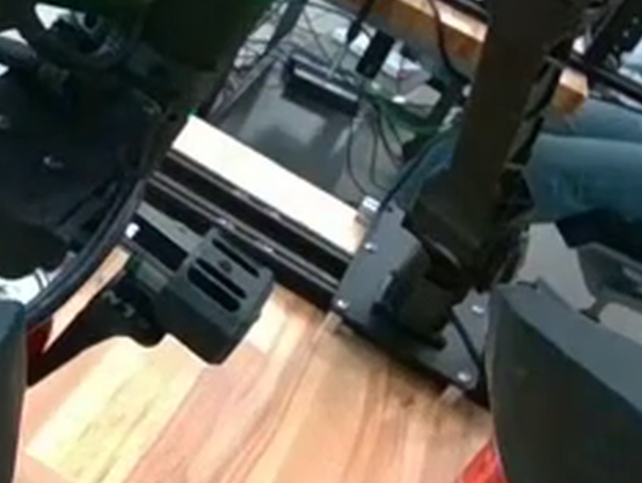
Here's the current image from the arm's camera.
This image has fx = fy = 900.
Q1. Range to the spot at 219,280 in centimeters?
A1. 32.6

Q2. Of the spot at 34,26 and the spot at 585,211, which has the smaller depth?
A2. spot at 34,26

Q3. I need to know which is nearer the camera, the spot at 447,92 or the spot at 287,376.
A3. spot at 287,376

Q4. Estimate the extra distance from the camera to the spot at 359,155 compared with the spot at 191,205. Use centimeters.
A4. 199.4

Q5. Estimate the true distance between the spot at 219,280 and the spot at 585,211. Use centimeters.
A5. 182.7

